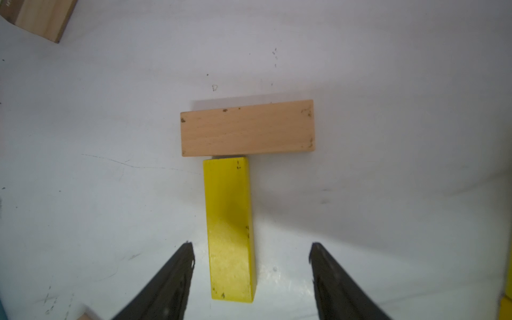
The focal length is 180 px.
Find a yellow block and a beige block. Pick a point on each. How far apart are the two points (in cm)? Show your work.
Yellow block: pixel (228, 227), depth ~ 12.0 cm
Beige block: pixel (247, 128), depth ~ 11.6 cm
Gap across the image ~ 6.3 cm
Depth gap = 12.0 - 11.6 = 0.4 cm
Total distance = sqrt(gap across the image**2 + depth gap**2) = sqrt(6.3**2 + 0.4**2) = 6.3 cm
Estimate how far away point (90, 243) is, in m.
0.16
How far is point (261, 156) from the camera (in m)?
0.13
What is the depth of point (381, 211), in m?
0.11
